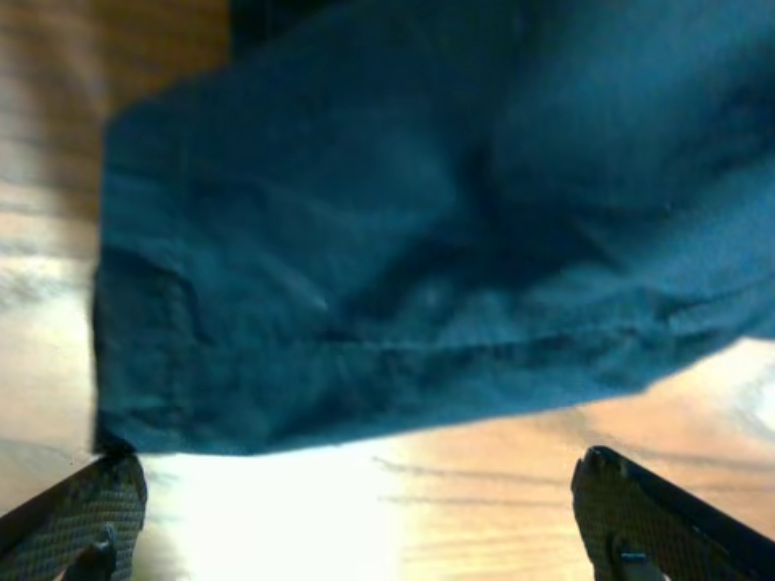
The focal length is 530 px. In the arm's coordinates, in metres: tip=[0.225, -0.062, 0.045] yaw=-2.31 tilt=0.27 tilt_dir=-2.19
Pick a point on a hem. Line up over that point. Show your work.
Hem: at (323, 372)
Where the gripper would land: (302, 328)
Offset right in the image ≈ 0.006 m
Offset up in the image ≈ -0.015 m
Image right, in the arm's axes = (cos(yaw), sin(yaw)) = (cos(-2.31), sin(-2.31)) = (-0.674, -0.739)
Image up, in the arm's axes = (-sin(yaw), cos(yaw)) = (0.739, -0.674)
Move = offset right × image right + offset up × image up = 0.006 × (-0.674, -0.739) + (-0.015) × (0.739, -0.674) = (-0.015, 0.006) m
New position = tip + move = (0.225, -0.062) + (-0.015, 0.006) = (0.210, -0.056) m
Distance to move = √((-0.015)² + 0.006²) = 0.016 m
Lined up already (within 0.02 m)? 0.016 < 0.02, so yes
